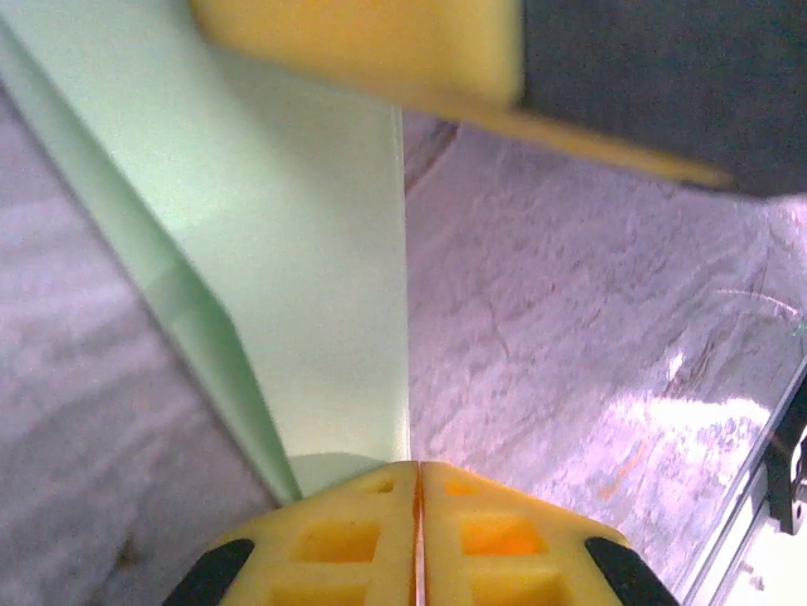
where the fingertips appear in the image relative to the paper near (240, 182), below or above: below
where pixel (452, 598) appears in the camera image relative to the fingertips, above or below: below
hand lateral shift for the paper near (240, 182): 0.024 metres left
